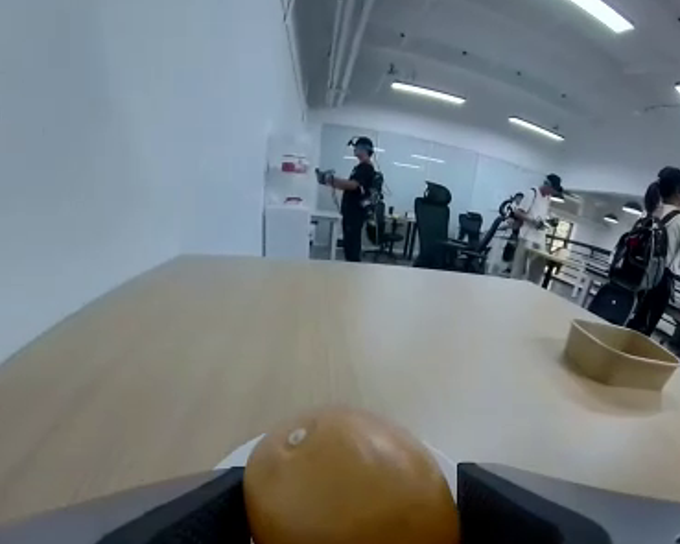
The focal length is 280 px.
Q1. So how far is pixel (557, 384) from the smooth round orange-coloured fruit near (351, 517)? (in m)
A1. 0.299 m

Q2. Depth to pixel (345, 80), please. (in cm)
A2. 366.9 cm

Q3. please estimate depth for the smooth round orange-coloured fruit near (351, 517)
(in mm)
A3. 49 mm

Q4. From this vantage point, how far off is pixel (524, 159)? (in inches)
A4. 186.0 in

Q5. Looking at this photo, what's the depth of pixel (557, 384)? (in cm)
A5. 23.1 cm

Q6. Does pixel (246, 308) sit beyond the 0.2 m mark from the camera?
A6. yep

